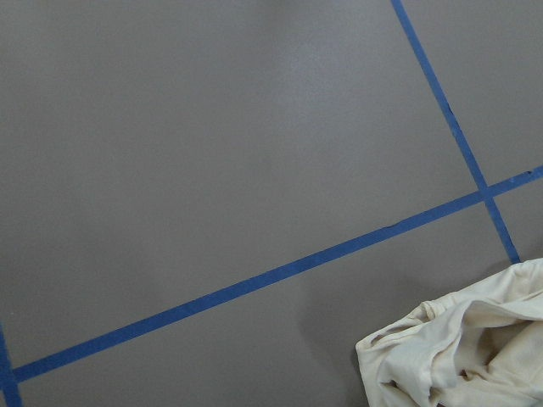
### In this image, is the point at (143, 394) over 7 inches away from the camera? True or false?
true

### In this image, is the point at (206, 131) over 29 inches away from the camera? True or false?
false

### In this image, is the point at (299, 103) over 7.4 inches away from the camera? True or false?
true

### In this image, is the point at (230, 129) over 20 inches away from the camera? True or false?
false

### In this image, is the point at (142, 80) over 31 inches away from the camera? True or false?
false

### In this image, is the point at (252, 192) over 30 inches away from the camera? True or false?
false

